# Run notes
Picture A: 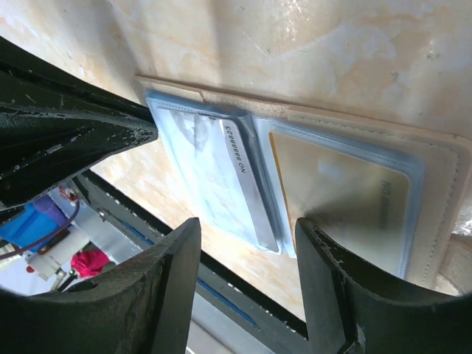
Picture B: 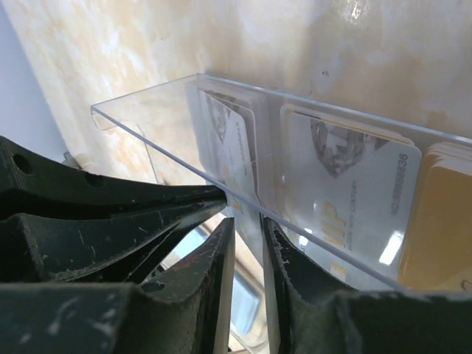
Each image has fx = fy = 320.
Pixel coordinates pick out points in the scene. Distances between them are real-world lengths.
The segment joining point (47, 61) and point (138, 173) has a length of 0.25 m.
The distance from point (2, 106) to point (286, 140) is 0.72 m.
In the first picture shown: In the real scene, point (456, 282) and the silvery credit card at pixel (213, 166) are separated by 0.12 m, point to point.
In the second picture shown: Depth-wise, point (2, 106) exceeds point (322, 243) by 0.51 m.
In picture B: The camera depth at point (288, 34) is 0.12 m.
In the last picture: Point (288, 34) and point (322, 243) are 0.09 m apart.
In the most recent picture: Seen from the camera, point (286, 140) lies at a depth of 0.15 m.
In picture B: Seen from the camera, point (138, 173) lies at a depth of 0.38 m.
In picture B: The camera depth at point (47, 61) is 0.48 m.
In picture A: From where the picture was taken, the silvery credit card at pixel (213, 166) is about 0.16 m away.
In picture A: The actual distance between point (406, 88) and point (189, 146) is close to 0.11 m.
